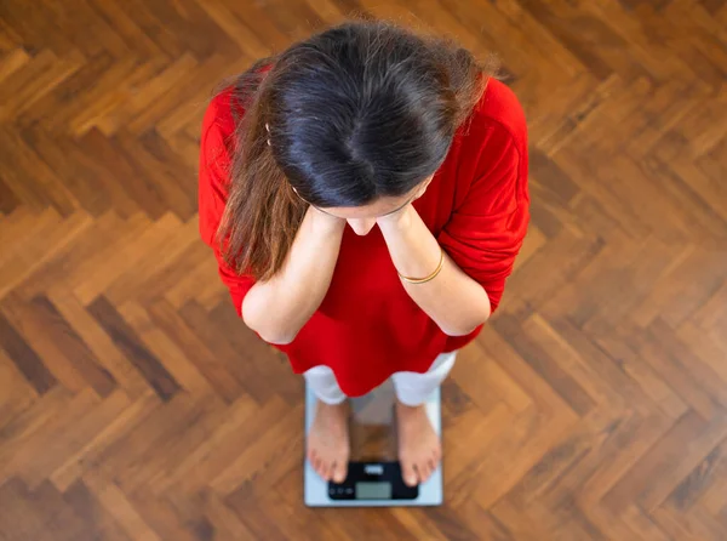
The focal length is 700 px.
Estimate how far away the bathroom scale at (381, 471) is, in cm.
149.0
